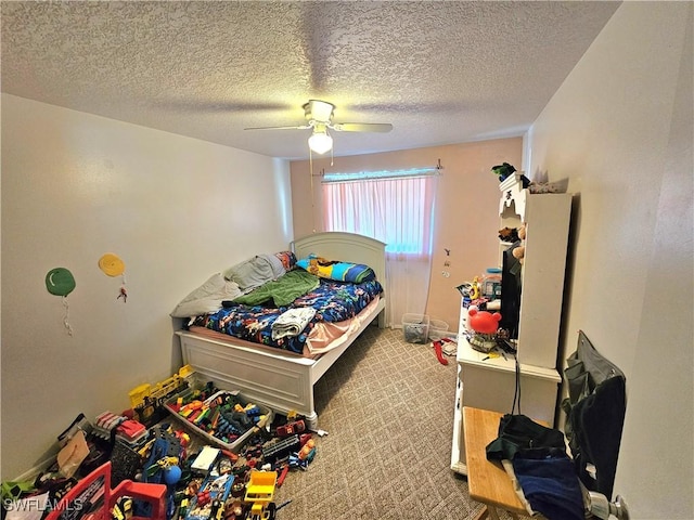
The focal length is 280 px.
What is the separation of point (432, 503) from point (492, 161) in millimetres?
3011

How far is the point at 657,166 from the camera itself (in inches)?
30.6

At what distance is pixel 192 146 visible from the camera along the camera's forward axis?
8.75 feet

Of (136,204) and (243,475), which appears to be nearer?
(243,475)

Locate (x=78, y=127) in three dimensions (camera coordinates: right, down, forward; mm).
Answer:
(-1771, -876, 1854)

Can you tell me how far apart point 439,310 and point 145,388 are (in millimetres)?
3054

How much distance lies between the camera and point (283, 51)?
46.9 inches

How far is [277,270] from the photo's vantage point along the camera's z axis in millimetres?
3572

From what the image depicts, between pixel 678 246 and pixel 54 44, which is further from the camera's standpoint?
pixel 54 44

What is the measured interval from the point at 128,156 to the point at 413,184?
276 centimetres

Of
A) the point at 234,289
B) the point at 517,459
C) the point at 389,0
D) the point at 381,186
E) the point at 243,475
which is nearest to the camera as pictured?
the point at 389,0

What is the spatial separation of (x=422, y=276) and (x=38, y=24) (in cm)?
341

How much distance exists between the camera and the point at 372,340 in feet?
11.3

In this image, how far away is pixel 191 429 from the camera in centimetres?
208

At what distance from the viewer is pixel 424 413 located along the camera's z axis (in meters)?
2.21

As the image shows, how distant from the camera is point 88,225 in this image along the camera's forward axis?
75.9 inches

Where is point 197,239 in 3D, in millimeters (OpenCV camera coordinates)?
(-1465, -197, 2760)

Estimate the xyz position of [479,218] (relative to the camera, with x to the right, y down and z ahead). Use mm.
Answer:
(1489, -468, 3148)

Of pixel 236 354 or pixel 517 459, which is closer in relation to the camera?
pixel 517 459

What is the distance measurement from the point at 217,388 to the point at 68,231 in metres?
1.60

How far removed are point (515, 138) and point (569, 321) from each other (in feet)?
7.19

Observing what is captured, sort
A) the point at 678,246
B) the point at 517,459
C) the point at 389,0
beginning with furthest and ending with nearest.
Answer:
1. the point at 517,459
2. the point at 389,0
3. the point at 678,246

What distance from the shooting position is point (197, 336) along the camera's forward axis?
2449 millimetres
